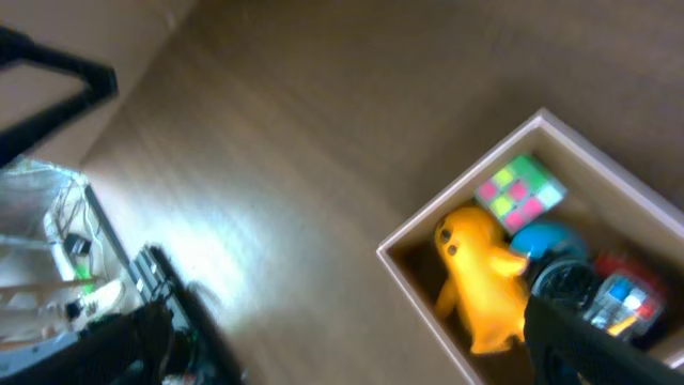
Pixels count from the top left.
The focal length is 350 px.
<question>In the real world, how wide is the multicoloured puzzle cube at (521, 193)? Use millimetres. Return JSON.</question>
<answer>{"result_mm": 64}</answer>
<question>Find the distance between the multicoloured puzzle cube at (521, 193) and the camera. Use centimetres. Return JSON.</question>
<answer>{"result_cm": 32.9}</answer>
